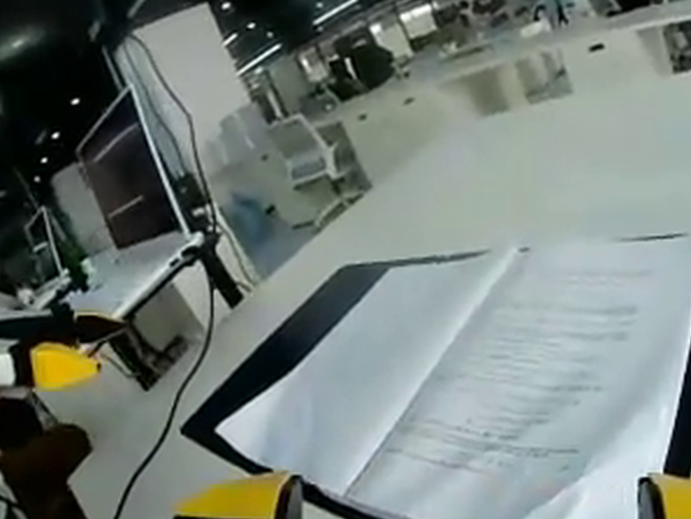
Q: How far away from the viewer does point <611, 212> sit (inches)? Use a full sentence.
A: The distance from the camera to point <611, 212> is 18.1 inches.
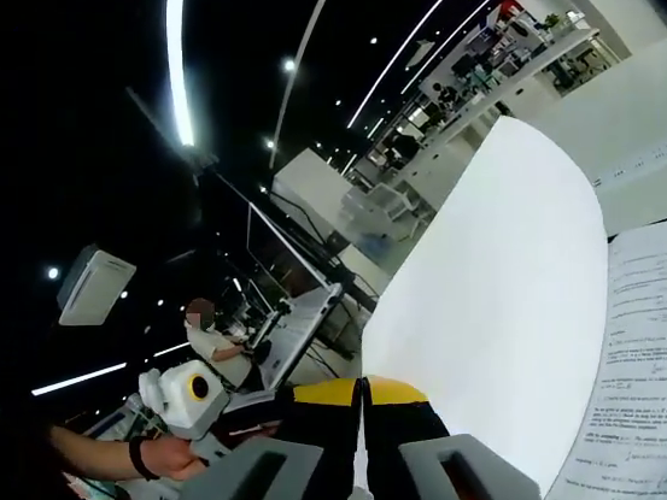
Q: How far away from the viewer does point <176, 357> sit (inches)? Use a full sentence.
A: The distance from the camera to point <176, 357> is 168.9 inches.
